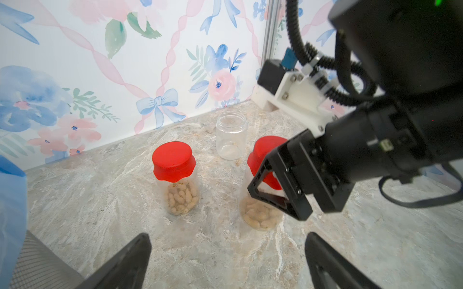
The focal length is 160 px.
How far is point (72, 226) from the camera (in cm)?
30.5
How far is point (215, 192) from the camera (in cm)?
36.8
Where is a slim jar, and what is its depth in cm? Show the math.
Location: (235, 136)
Edge pixels: (215, 135), (246, 136)
Apparent size = √((246 - 215)² + (136 - 135)²) = 31 px
Actual size ≈ 7.9 cm
Distance from the camera = focal length · actual size / apparent size = 160 · 7.9 / 31 = 40.8 cm
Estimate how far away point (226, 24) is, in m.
0.575
